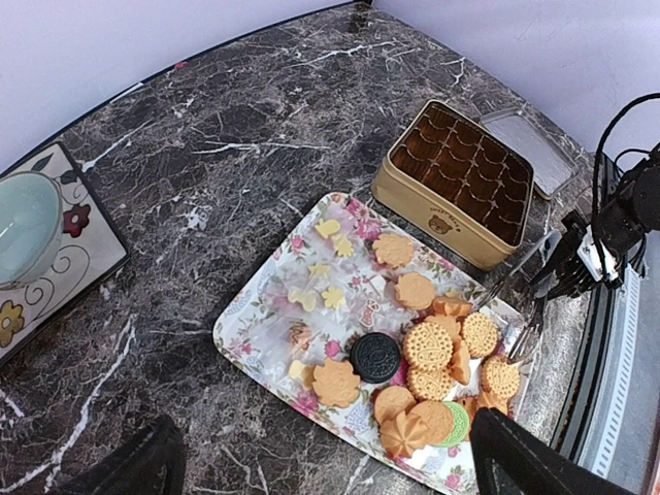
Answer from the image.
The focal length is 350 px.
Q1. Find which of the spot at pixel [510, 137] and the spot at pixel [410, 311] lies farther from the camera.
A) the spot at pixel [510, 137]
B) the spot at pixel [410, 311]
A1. A)

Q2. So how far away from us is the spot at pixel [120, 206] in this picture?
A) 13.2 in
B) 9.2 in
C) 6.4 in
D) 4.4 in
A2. A)

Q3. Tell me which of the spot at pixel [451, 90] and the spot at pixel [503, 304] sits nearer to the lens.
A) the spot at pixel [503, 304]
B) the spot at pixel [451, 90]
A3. A)

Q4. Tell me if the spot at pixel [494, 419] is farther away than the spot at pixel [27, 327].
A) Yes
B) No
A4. B)

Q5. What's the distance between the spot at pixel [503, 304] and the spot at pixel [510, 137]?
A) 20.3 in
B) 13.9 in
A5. B)

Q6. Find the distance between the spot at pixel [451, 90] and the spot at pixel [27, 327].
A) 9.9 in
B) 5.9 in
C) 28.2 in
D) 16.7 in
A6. C)

